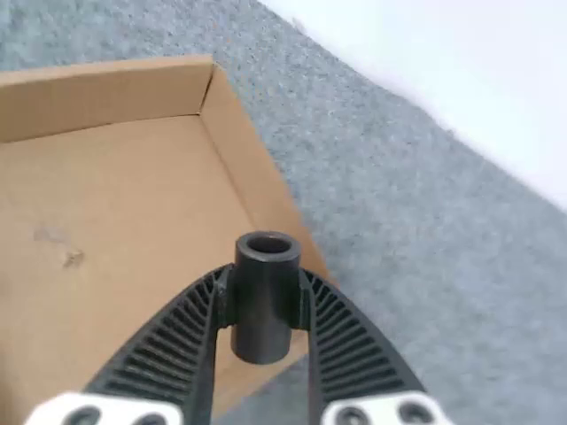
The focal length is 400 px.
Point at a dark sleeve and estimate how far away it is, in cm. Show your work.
Location: (264, 302)
Edge pixels: (266, 231), (266, 364)
Size in the image = 364 - 231 = 133 px
Physical size ≈ 3.9 cm
Distance = focal length · physical size / size in the image = 400 · 3.9 / 133 = 11.7 cm
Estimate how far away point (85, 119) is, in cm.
20.9
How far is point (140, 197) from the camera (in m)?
0.212
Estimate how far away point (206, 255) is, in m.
0.214
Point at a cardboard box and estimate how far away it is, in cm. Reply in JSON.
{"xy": [107, 204], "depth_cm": 20.3}
